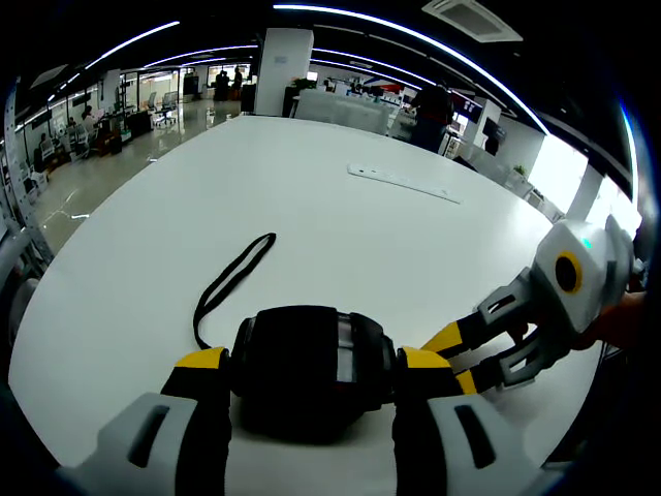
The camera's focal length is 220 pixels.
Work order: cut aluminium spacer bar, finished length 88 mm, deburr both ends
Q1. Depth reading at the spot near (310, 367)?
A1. 0.072 m

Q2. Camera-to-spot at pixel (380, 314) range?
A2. 0.191 m

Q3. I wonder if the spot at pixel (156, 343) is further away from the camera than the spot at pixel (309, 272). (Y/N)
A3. N

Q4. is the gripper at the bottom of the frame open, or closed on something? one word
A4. Closed

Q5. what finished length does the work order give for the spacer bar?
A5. 88 mm

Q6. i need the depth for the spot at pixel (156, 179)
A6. 0.301 m

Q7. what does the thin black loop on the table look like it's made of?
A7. It looks like fabric cord or strap material.

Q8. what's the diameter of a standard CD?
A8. A standard CD is 120 mm in diameter.

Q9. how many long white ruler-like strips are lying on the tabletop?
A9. Just one

